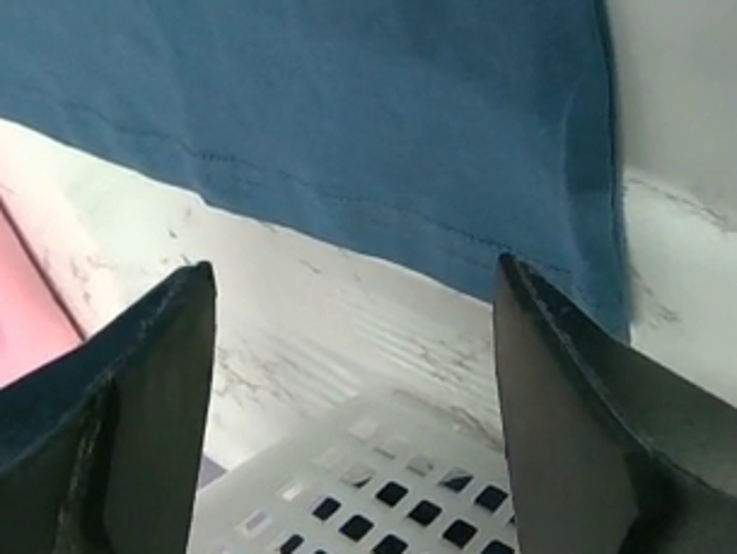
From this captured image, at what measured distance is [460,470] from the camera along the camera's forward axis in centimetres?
25.5

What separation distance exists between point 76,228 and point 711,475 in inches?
13.84

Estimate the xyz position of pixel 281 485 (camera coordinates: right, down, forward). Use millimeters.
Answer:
(-23, 53, 253)

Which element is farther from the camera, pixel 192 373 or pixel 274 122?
pixel 274 122

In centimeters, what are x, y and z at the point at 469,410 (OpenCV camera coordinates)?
(2.8, 3.6, 26.9)

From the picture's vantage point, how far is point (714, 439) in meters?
0.081

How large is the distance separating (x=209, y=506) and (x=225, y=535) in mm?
11

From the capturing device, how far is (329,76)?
20.0 centimetres

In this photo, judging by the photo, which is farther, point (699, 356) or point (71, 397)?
point (699, 356)

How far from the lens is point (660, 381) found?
0.097 meters

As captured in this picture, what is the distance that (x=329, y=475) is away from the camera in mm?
255

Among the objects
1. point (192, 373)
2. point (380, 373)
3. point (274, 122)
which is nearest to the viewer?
point (192, 373)

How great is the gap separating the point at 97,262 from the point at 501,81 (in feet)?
0.886

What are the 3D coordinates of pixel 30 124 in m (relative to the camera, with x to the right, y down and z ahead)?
(-0.118, -0.053, 0.326)

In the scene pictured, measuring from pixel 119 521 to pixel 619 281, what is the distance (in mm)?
119

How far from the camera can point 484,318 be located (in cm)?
23.2

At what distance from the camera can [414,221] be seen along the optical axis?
0.214 metres

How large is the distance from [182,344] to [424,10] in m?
0.082

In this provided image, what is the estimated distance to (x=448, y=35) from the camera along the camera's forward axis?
0.552 ft

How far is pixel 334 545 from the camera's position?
235mm

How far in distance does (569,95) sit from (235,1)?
0.273 ft

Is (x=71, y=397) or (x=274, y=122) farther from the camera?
(x=274, y=122)

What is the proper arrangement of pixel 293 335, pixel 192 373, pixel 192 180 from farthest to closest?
pixel 293 335
pixel 192 180
pixel 192 373
